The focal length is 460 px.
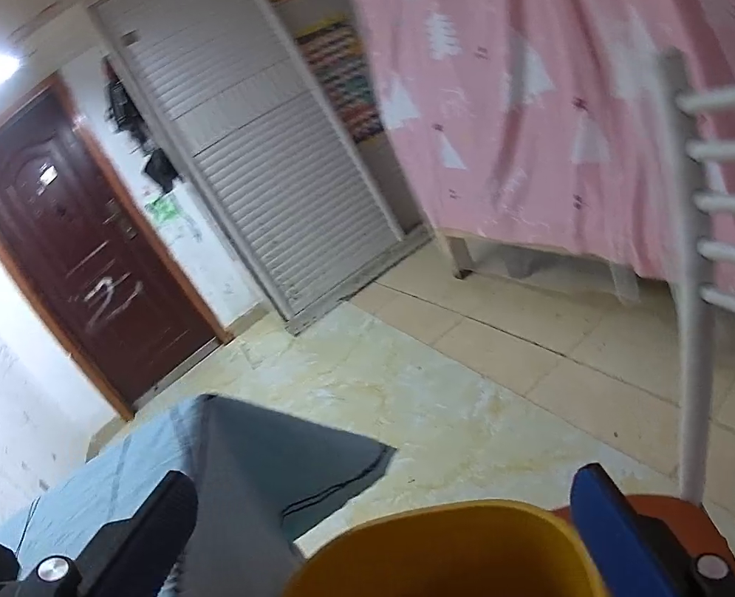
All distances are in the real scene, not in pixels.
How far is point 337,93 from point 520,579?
7.549ft

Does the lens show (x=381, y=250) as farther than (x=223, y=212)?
Yes

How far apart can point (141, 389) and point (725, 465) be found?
292.5 centimetres

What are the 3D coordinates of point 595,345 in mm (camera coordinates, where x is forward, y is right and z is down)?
(1214, 674, 126)

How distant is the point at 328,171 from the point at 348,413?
1234 mm

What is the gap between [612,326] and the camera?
1232mm

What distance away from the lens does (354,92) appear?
2215 mm

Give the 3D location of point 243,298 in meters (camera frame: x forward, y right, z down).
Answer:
(2.764, -0.774, -0.006)

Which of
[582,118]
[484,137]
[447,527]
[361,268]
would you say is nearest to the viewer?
[447,527]

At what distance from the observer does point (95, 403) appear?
2.447 m

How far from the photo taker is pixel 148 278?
2.510 meters

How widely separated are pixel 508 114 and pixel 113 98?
172.7cm

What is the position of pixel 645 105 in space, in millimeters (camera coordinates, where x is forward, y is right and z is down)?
(827, 623, -460)

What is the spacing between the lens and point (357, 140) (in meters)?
2.270

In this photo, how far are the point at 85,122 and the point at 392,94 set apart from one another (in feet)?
5.930

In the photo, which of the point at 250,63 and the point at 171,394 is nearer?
the point at 250,63

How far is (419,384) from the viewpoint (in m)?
1.491

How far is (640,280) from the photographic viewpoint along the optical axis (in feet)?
4.352

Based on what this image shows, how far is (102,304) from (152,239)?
507mm

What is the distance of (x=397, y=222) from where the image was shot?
7.934 ft

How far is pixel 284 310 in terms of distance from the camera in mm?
2252

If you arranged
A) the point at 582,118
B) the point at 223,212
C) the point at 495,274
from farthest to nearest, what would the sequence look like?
the point at 223,212 → the point at 495,274 → the point at 582,118

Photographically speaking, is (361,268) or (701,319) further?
(361,268)
